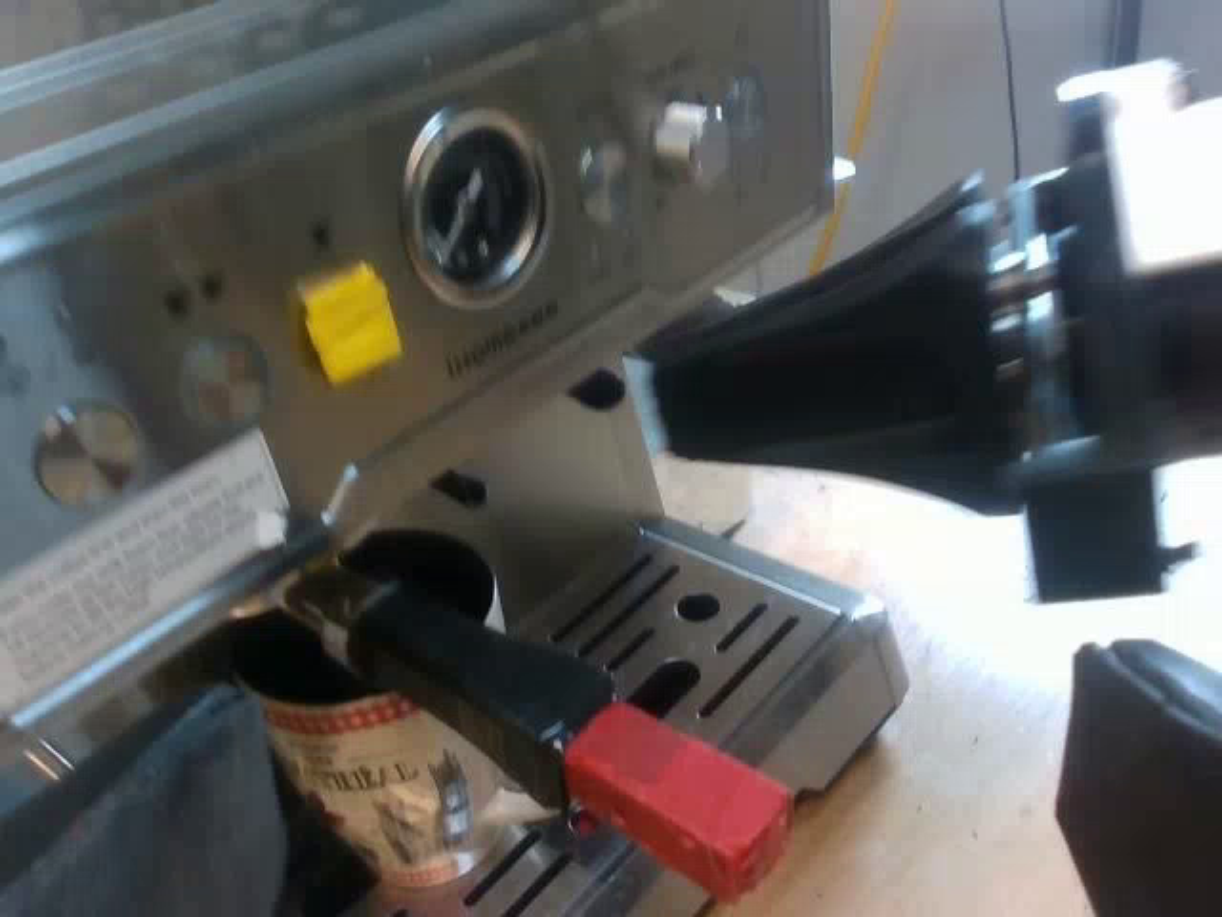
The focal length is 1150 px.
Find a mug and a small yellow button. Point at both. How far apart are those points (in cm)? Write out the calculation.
Mug: pixel (405, 788), depth ≈ 34.2 cm
Small yellow button: pixel (350, 319), depth ≈ 24.6 cm
Offset across the image ≈ 12.4 cm
Depth offset = 34.2 - 24.6 = 9.6 cm
Distance = sqrt(offset across the image^2 + depth offset^2) = sqrt(12.4^2 + 9.6^2) = 15.7 cm
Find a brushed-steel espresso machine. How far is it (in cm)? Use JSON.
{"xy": [340, 256], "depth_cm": 24.3}
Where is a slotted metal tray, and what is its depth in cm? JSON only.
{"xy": [760, 658], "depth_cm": 45.4}
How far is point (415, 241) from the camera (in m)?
0.257
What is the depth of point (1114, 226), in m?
0.190
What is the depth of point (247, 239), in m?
0.225
